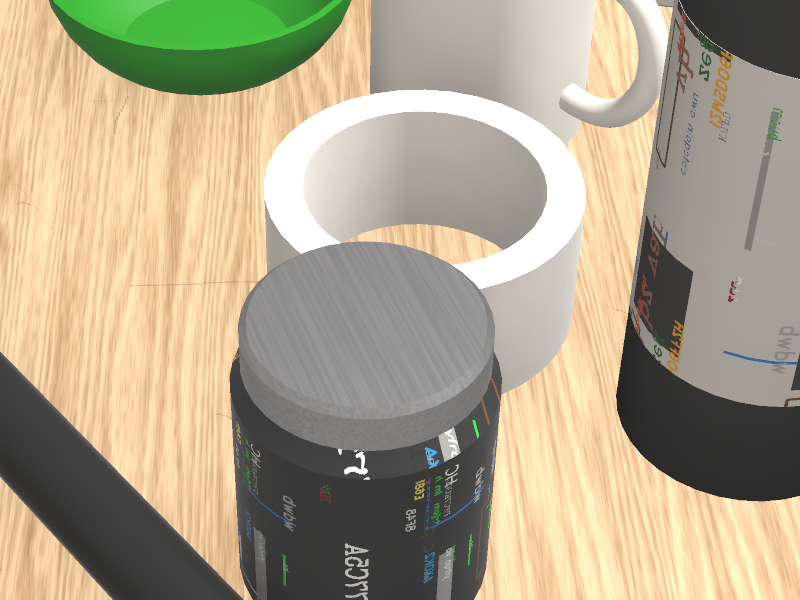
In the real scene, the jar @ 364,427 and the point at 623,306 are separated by 0.19 m, point to point.
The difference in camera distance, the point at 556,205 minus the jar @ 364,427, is 0.13 m.
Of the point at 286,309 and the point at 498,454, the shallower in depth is the point at 286,309.
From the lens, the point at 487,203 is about 0.61 m away.
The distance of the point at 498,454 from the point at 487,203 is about 0.10 m.
